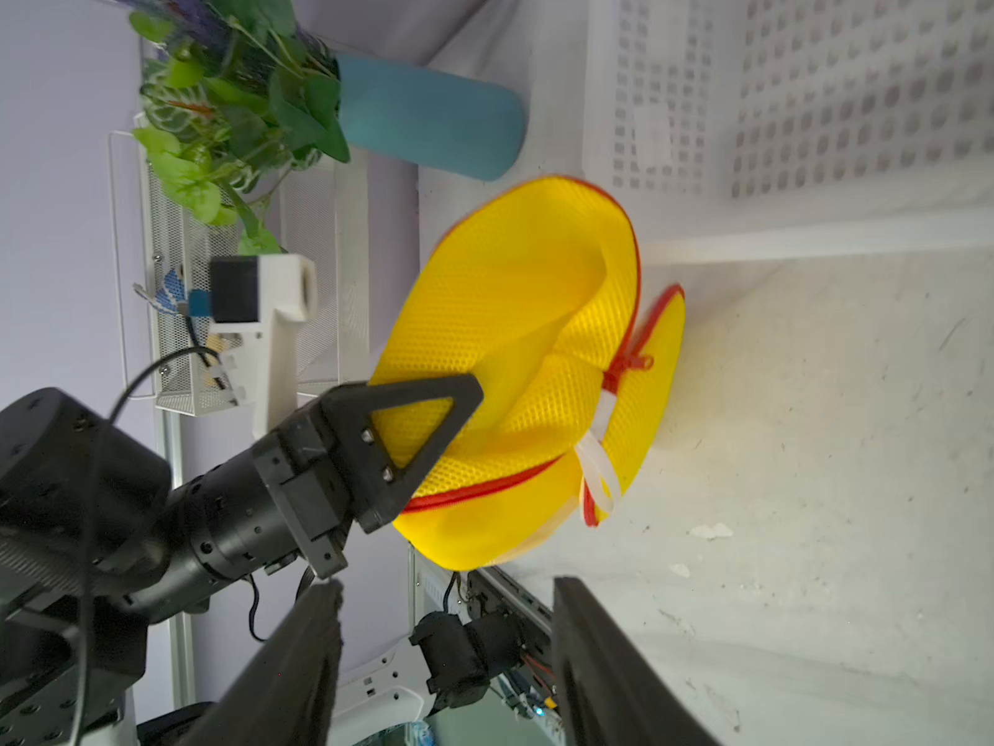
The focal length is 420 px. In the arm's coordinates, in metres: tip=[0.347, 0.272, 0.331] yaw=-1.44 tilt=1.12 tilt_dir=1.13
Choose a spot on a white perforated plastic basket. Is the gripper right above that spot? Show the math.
White perforated plastic basket: pixel (793, 128)
Spot straight below the gripper: (888, 471)
Offset right in the image ≈ -0.032 m
Offset up in the image ≈ 0.205 m
Image right, in the arm's axes = (cos(yaw), sin(yaw)) = (cos(-1.44), sin(-1.44)) = (0.130, -0.991)
Image up, in the arm's axes = (-sin(yaw), cos(yaw)) = (0.991, 0.130)
Move = offset right · image right + offset up · image up = -0.032 · (0.130, -0.991) + 0.205 · (0.991, 0.130) = (0.199, 0.058) m
Target = tip + move = (0.347, 0.272) + (0.199, 0.058) = (0.546, 0.330) m
Distance to move = √(0.199² + 0.058²) = 0.207 m
Lined up (within 0.02 m)? 0.207 ≥ 0.02, so no
